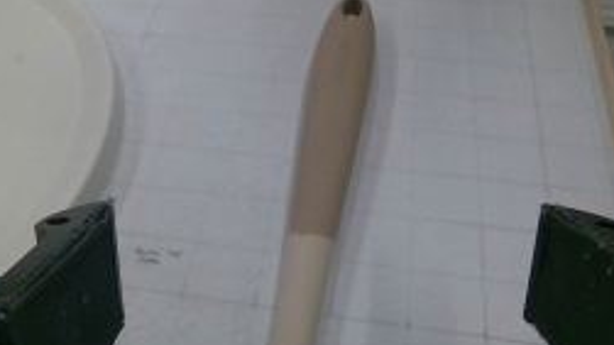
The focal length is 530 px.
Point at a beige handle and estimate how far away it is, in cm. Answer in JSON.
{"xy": [341, 64], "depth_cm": 20.2}
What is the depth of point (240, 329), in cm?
16.7
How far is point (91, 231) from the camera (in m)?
0.087
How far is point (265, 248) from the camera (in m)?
0.181
